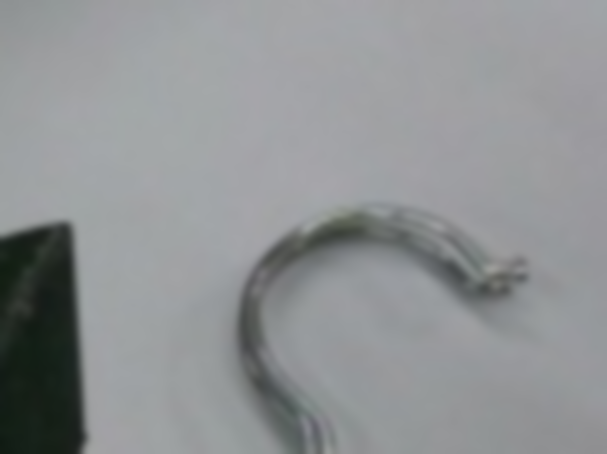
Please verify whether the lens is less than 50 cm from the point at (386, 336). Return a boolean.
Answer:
true
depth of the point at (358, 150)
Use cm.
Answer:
approx. 22.1 cm
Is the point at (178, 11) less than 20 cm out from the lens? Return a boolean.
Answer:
false
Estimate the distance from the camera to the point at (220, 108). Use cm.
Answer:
approx. 23.1 cm
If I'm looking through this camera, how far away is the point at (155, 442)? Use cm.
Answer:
approx. 18.3 cm
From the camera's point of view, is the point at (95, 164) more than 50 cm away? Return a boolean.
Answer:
false
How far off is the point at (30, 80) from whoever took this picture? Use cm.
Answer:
approx. 24.0 cm
